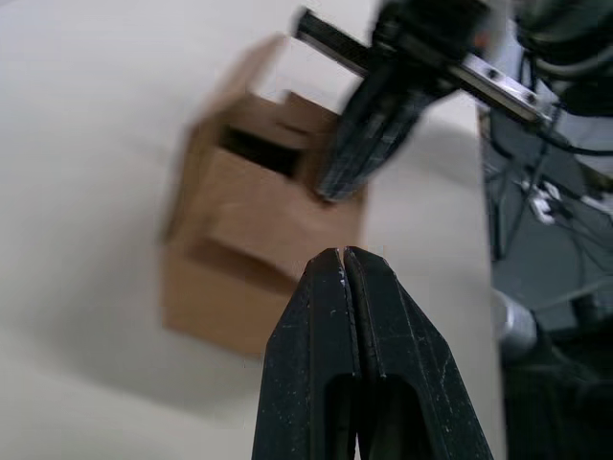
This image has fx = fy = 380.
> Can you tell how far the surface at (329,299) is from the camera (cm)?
7.0
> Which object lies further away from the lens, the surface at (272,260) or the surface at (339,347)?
surface at (272,260)
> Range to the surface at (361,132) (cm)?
15.9
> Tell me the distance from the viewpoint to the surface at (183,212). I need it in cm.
12.4
